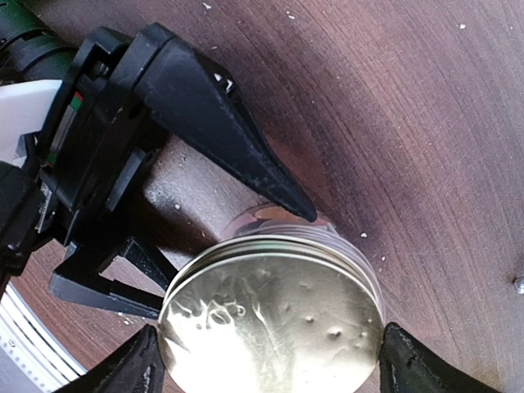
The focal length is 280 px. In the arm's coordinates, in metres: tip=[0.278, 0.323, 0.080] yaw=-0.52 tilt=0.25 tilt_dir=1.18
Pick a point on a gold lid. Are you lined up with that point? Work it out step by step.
Gold lid: at (266, 317)
Spot straight below the gripper: (270, 343)
Gap right in the image ~ -0.001 m
Gap up in the image ~ 0.016 m
Image right, in the arm's axes = (cos(yaw), sin(yaw)) = (cos(-0.52), sin(-0.52)) = (0.868, -0.497)
Image up, in the arm's axes = (-sin(yaw), cos(yaw)) = (0.497, 0.868)
Move = gap right * image right + gap up * image up = -0.001 * (0.868, -0.497) + 0.016 * (0.497, 0.868) = (0.007, 0.014) m
New position = tip + move = (0.278, 0.323) + (0.007, 0.014) = (0.285, 0.337) m
Length of the move = sqrt(0.007**2 + 0.014**2) = 0.016 m
Lined up (within 0.02 m)? 0.016 < 0.02, so yes
